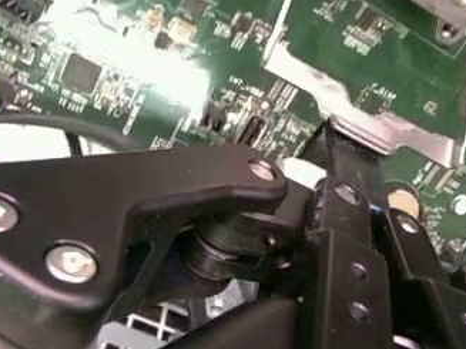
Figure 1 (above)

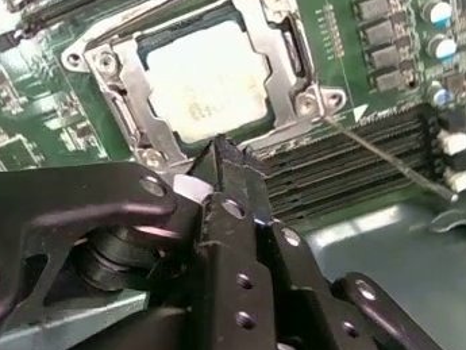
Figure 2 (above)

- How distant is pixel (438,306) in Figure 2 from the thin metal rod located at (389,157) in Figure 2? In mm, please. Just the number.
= 68
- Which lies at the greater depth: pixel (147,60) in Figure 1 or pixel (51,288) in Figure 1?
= pixel (147,60) in Figure 1
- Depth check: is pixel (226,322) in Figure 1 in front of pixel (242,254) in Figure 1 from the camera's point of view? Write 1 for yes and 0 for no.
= 1
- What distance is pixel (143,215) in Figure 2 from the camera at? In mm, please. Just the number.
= 106
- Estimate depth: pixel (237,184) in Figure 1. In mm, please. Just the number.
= 109
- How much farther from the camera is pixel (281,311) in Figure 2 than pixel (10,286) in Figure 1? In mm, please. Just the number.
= 39
